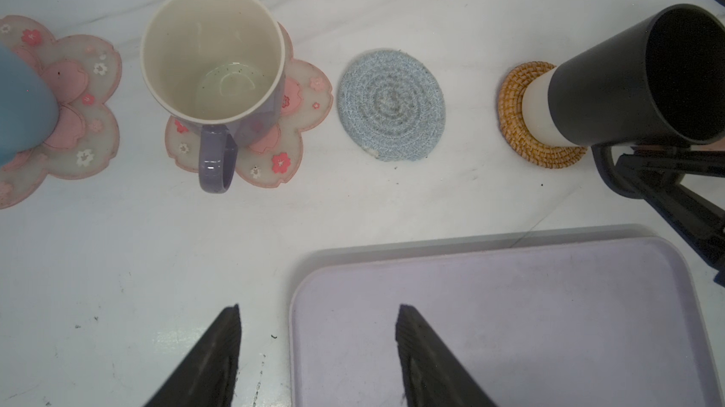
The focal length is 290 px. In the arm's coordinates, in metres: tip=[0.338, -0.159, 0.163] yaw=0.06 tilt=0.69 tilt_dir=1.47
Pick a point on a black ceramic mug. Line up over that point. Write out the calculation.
Black ceramic mug: at (642, 75)
Spot straight below the gripper: (296, 265)
Offset right in the picture: about 0.213 m
Offset up in the picture: about 0.118 m
Picture right, in the arm's axes = (cos(yaw), sin(yaw)) = (cos(0.06), sin(0.06)) = (0.998, 0.060)
Picture up, in the arm's axes = (-sin(yaw), cos(yaw)) = (-0.060, 0.998)
Move = offset right * picture right + offset up * picture up = 0.213 * (0.998, 0.060) + 0.118 * (-0.060, 0.998) = (0.205, 0.131) m
Target = tip + move = (0.338, -0.159) + (0.205, 0.131) = (0.543, -0.028) m
Distance to move = sqrt(0.205^2 + 0.131^2) = 0.243 m
Lined up to begin with (within 0.02 m)? 0.243 >= 0.02, so no
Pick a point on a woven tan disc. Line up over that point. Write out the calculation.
Woven tan disc: at (518, 107)
Spot straight below the gripper: (296, 265)
Offset right in the picture: about 0.222 m
Offset up in the picture: about 0.141 m
Picture right, in the arm's axes = (cos(yaw), sin(yaw)) = (cos(0.06), sin(0.06)) = (0.998, 0.060)
Picture up, in the arm's axes = (-sin(yaw), cos(yaw)) = (-0.060, 0.998)
Move = offset right * picture right + offset up * picture up = 0.222 * (0.998, 0.060) + 0.141 * (-0.060, 0.998) = (0.213, 0.154) m
Target = tip + move = (0.338, -0.159) + (0.213, 0.154) = (0.551, -0.005) m
Distance to move = sqrt(0.213^2 + 0.154^2) = 0.263 m
Lined up to begin with (within 0.02 m)? 0.263 >= 0.02, so no
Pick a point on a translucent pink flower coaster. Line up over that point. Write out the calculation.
Translucent pink flower coaster: at (92, 90)
Spot straight below the gripper: (296, 265)
Offset right in the picture: about -0.179 m
Offset up in the picture: about 0.138 m
Picture right, in the arm's axes = (cos(yaw), sin(yaw)) = (cos(0.06), sin(0.06)) = (0.998, 0.060)
Picture up, in the arm's axes = (-sin(yaw), cos(yaw)) = (-0.060, 0.998)
Move = offset right * picture right + offset up * picture up = -0.179 * (0.998, 0.060) + 0.138 * (-0.060, 0.998) = (-0.187, 0.127) m
Target = tip + move = (0.338, -0.159) + (-0.187, 0.127) = (0.151, -0.032) m
Distance to move = sqrt((-0.187)^2 + 0.127^2) = 0.226 m
Lined up to begin with (within 0.02 m)? 0.226 >= 0.02, so no
